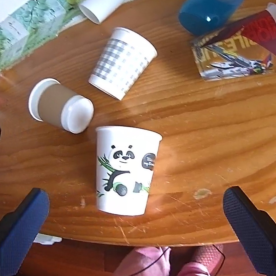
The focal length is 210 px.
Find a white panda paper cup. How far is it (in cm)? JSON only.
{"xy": [125, 170], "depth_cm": 19.9}
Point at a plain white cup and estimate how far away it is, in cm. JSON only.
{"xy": [103, 2], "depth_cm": 36.6}
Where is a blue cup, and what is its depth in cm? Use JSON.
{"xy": [211, 3], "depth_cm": 24.2}
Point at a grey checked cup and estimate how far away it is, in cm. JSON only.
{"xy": [121, 67], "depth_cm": 26.0}
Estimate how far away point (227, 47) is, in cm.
19.7
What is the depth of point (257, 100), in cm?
22.4
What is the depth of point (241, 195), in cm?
9.4
